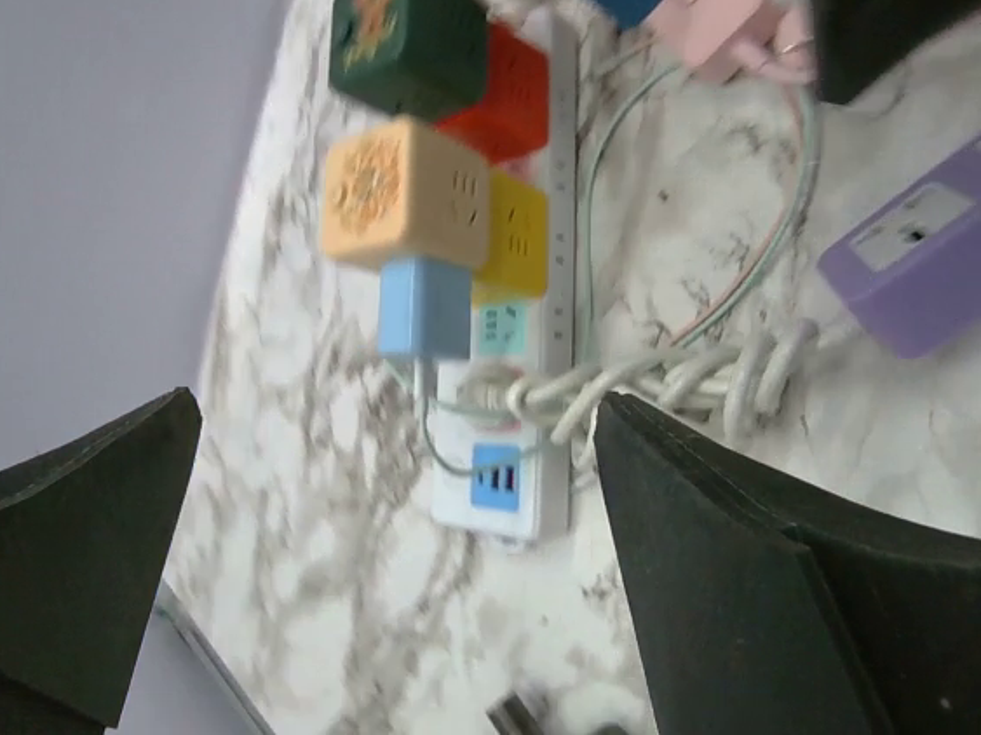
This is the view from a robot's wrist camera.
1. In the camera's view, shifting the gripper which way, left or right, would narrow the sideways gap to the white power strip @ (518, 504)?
right
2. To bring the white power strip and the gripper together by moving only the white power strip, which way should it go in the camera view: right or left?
left
